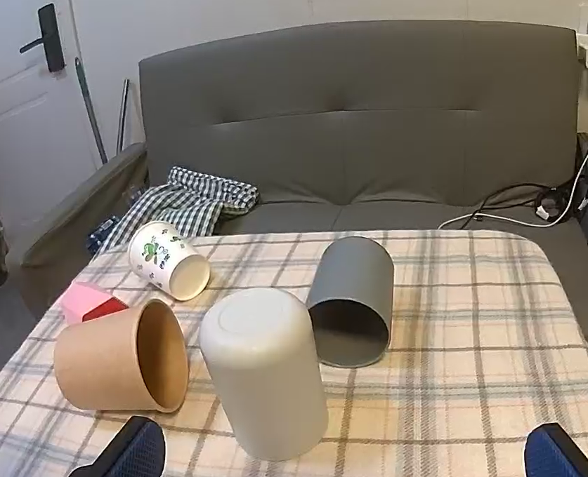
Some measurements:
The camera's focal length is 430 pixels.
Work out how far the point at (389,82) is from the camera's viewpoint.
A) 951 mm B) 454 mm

A) 951 mm

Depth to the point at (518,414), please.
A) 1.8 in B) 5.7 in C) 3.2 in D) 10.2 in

D) 10.2 in

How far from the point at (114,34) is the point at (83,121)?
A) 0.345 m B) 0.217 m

A) 0.345 m

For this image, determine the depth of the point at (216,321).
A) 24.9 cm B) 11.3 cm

A) 24.9 cm

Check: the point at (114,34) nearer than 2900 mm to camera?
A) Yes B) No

A) Yes

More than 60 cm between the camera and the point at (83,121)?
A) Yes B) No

A) Yes

